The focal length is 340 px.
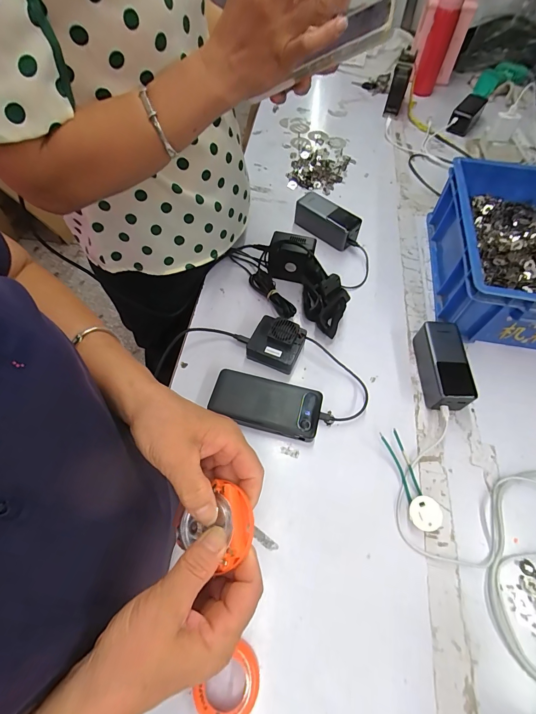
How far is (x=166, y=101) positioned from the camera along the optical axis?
1.248 ft

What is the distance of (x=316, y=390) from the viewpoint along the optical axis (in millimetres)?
500

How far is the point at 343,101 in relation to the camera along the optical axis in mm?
980

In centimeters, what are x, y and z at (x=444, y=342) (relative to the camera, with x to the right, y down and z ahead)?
(27.2, -2.2, 51.8)

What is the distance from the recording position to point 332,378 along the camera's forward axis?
526 mm

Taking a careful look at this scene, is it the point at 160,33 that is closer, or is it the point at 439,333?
the point at 160,33

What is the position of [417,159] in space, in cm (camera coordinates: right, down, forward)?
(39.2, -51.9, 88.3)

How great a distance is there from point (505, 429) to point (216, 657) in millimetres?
492

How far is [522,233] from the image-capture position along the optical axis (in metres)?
0.610

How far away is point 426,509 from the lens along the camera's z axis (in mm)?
423

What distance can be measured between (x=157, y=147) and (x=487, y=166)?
65.5 cm

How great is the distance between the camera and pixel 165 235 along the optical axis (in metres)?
0.502

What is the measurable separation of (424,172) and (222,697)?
105.0 centimetres

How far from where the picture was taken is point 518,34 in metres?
1.268

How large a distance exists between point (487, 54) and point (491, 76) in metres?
0.168

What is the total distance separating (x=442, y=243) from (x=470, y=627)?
0.619 meters

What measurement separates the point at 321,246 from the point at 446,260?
0.782ft

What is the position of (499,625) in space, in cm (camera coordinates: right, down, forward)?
(26.2, 30.4, 38.0)

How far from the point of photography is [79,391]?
226 millimetres

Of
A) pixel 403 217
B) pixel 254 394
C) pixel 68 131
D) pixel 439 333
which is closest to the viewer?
pixel 68 131

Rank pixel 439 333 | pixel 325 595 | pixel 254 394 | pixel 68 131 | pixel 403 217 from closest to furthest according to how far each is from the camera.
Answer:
pixel 68 131 → pixel 325 595 → pixel 254 394 → pixel 439 333 → pixel 403 217

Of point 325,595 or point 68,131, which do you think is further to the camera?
point 325,595

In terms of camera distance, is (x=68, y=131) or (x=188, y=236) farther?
(x=188, y=236)
